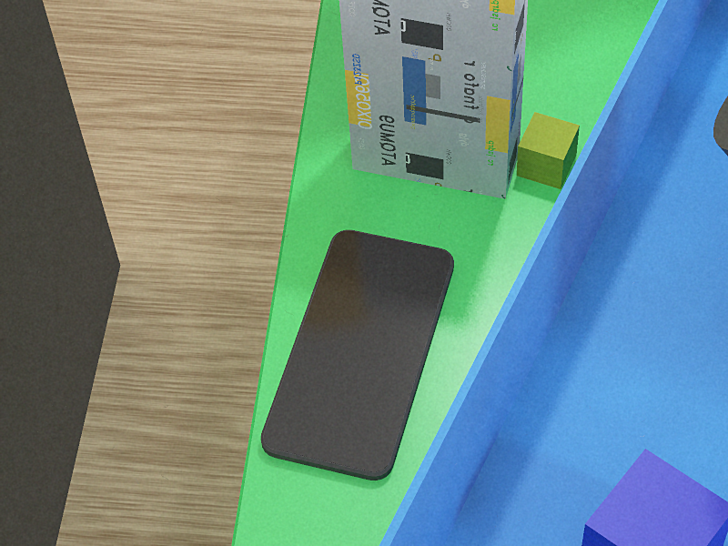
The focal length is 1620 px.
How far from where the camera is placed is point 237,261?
2.011 metres

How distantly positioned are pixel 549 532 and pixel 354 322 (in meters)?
0.170

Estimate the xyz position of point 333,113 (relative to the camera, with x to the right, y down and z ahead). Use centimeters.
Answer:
(-2.0, -10.3, 104.4)

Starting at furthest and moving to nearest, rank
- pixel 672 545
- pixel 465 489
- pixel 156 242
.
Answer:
1. pixel 156 242
2. pixel 465 489
3. pixel 672 545

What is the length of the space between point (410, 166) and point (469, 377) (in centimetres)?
24.0

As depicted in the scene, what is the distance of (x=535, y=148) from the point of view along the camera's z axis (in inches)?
38.70

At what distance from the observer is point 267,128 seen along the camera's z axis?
6.990 ft

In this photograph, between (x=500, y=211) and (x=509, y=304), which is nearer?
(x=509, y=304)

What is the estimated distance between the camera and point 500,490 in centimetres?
88.3

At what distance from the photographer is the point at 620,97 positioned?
0.891 metres

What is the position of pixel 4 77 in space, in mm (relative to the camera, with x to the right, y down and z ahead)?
(-339, -184, 1526)

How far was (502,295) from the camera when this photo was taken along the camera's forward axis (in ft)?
3.146

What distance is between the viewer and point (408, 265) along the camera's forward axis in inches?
37.96

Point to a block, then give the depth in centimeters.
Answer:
(547,150), 98.2 centimeters

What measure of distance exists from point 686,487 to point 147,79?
148.9 cm

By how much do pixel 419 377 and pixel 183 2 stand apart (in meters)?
1.443

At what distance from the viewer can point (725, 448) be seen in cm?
89.2

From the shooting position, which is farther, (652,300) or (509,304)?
(652,300)
